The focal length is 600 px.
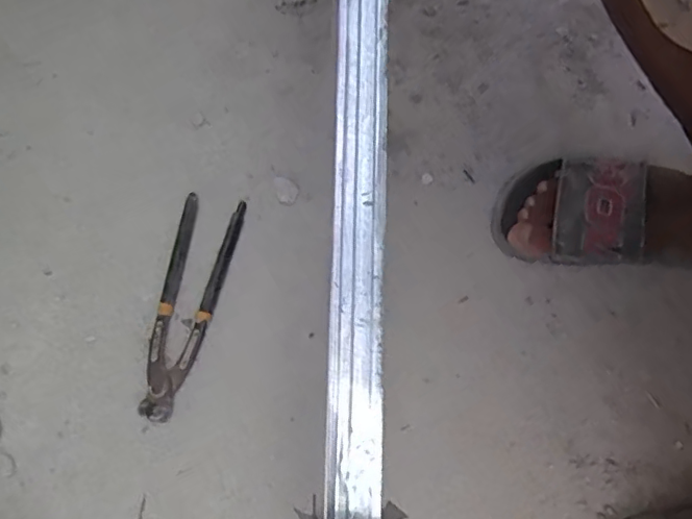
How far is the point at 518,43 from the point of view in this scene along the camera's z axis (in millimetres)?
679

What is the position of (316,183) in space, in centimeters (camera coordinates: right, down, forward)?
(-3.0, -7.7, 61.7)

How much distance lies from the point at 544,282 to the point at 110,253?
1.382 ft

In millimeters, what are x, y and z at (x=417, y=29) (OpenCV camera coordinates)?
(81, -260, 683)

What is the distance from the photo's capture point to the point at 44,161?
62.7 centimetres

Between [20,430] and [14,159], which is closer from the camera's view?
[20,430]

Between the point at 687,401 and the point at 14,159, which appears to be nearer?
the point at 687,401

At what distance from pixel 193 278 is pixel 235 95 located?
214mm

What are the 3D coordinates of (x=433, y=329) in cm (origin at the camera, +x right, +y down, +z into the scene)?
(8.1, 6.5, 56.1)

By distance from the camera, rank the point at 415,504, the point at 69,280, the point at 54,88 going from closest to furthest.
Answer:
the point at 415,504, the point at 69,280, the point at 54,88

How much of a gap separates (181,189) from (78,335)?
0.563 feet

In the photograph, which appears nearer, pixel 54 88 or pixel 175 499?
pixel 175 499

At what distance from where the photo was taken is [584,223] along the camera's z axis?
0.552 meters

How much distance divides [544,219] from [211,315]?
0.327 m

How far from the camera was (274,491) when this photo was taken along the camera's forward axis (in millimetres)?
524

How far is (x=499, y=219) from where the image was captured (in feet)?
1.926

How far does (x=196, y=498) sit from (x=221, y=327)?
148 millimetres

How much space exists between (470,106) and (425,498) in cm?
40.0

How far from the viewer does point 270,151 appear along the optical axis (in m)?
0.629

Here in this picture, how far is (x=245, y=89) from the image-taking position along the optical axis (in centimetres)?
66.2

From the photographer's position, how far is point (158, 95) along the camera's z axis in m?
0.649

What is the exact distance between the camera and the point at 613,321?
1.868 feet

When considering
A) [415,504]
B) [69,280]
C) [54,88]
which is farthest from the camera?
[54,88]
